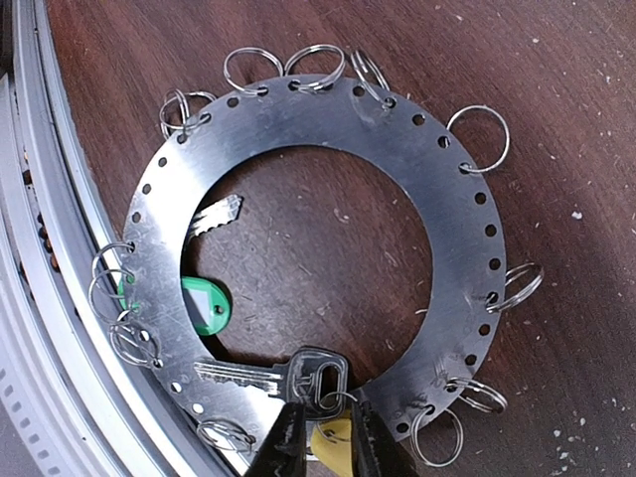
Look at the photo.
Suppose the robot spins its wrist half a turn around the camera's viewing axis. Would the yellow tag at x=332, y=452 then appear left or right of the key at x=224, y=211?
A. left
B. right
A. left
Reading the picture upward from its lower edge, which comes last, the yellow tag at x=332, y=452 or the key at x=224, y=211?
A. the yellow tag
B. the key
B. the key
Which way should the wrist shift in the image, right or left, to go from hovering above the yellow tag at x=332, y=452 to hovering above the key at x=224, y=211?
A. right
B. left
B. left
